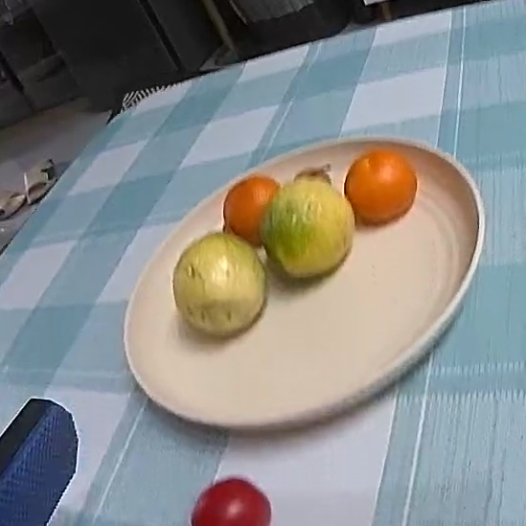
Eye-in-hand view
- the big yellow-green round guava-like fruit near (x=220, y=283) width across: 4.5 centimetres
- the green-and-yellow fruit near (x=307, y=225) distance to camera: 27.8 centimetres
